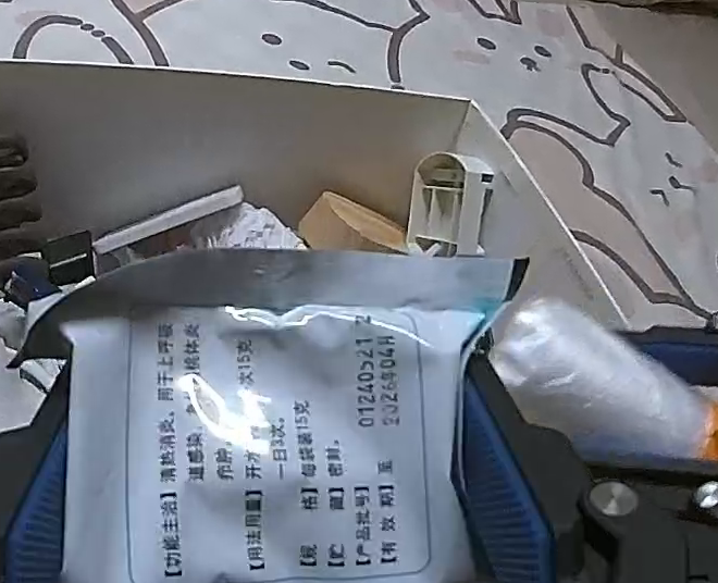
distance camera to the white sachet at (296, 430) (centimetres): 10.4
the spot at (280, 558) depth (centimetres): 9.7
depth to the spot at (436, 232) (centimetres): 37.3
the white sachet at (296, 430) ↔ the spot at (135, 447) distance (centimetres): 2.5
